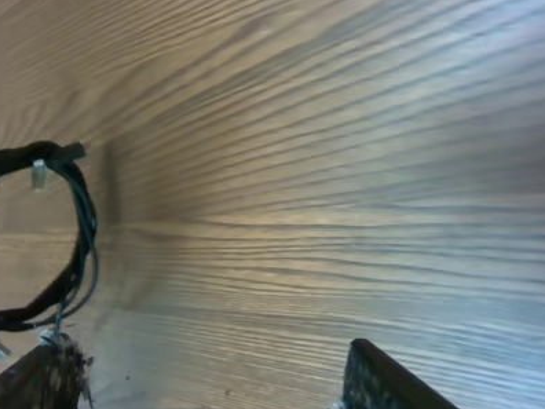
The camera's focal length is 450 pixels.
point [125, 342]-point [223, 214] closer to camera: Point [223, 214].
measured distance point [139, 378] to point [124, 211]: 0.165 metres.
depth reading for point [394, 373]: 0.080 metres.
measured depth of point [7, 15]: 0.382 metres.
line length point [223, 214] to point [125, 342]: 0.187 metres.
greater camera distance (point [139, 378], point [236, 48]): Point [139, 378].
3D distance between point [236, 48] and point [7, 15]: 0.257 metres.
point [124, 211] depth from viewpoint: 0.366 metres.
